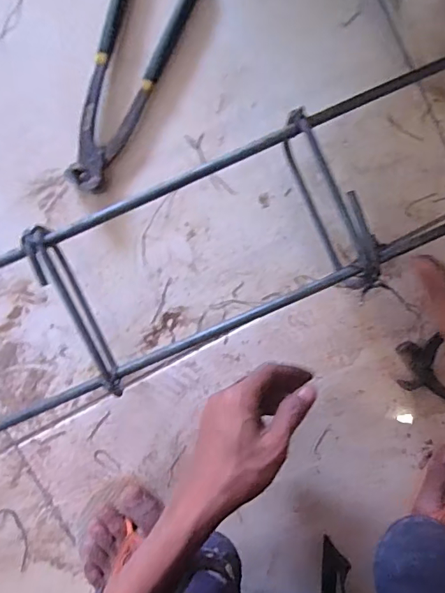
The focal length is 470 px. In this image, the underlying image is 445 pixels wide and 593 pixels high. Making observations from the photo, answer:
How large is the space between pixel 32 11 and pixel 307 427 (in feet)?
1.486

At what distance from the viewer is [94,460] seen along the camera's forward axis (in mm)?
455

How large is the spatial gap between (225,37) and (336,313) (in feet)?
0.877

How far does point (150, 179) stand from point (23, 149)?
0.384ft

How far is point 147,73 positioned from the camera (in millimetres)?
436

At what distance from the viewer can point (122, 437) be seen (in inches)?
17.84

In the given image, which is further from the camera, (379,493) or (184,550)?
(379,493)

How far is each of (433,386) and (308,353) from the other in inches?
4.91

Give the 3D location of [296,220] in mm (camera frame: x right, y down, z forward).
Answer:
(70, -71, 445)

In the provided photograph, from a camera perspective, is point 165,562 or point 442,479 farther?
point 442,479

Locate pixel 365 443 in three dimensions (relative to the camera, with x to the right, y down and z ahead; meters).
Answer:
(0.144, 0.148, 0.448)

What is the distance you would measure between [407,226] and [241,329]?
187 mm

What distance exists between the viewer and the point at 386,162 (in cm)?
43.7

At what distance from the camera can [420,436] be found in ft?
1.456

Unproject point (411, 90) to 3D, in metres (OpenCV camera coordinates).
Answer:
(0.172, -0.186, 0.428)

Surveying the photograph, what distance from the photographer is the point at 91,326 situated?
426 millimetres

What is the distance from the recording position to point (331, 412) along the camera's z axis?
44.8cm

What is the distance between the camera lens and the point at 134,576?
11.64 inches

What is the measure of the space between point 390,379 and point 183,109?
0.319 meters

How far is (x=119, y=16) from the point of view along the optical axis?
437 millimetres
